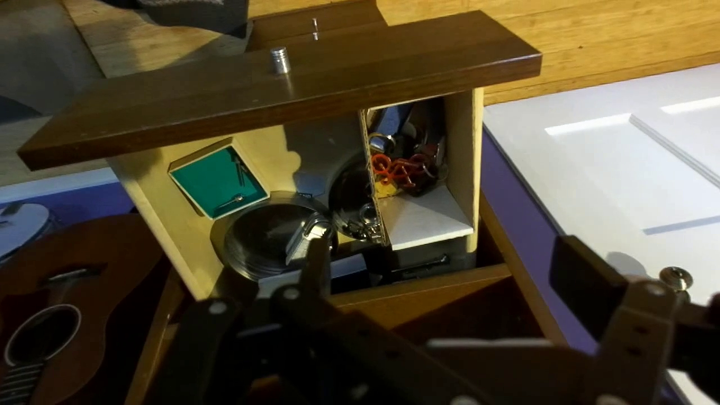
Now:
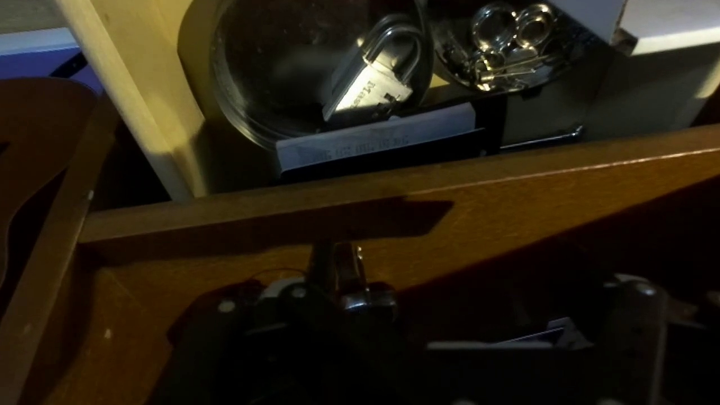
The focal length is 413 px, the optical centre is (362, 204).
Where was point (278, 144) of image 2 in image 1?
[259, 281]
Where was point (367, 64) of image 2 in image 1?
[304, 238]
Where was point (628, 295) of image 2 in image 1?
on the gripper
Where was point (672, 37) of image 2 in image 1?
[408, 243]
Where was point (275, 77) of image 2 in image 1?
[259, 244]
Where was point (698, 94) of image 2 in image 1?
[468, 251]
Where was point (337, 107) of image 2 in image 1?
[292, 257]
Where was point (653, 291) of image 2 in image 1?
on the gripper
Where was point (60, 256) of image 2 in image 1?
[156, 345]
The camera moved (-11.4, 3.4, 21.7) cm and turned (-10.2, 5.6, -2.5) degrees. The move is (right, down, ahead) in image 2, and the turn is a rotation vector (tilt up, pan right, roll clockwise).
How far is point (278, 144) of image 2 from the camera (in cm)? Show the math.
In image 1: (259, 281)
Lens distortion: small
With the camera's turn undone = (259, 281) rotated by (10.2, -5.6, 2.5) degrees = (215, 202)
Parallax in x = 215 - 278 = -63 px
Pixels from centre = 215 - 362 = -147 px
Depth = (focal length × move right - pixels from centre × move ahead) / parallax = (413 × (-11.4) - (-147) × 21.7) / (-63) = (-4708.2 - (-3189.9)) / (-63) = -1518.3 / (-63) = 24.1 cm
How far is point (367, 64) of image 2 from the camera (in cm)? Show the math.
In image 1: (304, 238)
Lens distortion: small
With the camera's turn undone = (304, 238) rotated by (10.2, -5.6, 2.5) degrees = (262, 161)
Parallax in x = 262 - 367 = -105 px
Pixels from centre = 262 - 362 = -100 px
Depth = (focal length × move right - pixels from centre × move ahead) / parallax = (413 × (-11.4) - (-100) × 21.7) / (-105) = (-4708.2 - (-2170)) / (-105) = -2538.2 / (-105) = 24.2 cm
